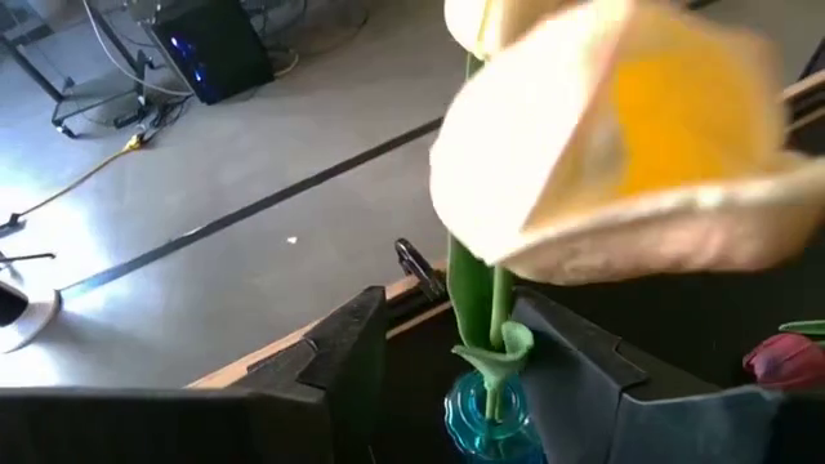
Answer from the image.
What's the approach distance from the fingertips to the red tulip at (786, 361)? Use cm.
~14.0 centimeters.
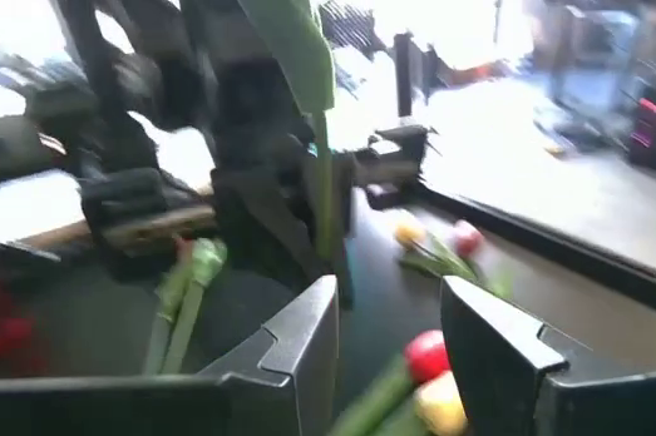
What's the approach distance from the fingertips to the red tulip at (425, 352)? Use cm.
~17.9 centimeters.
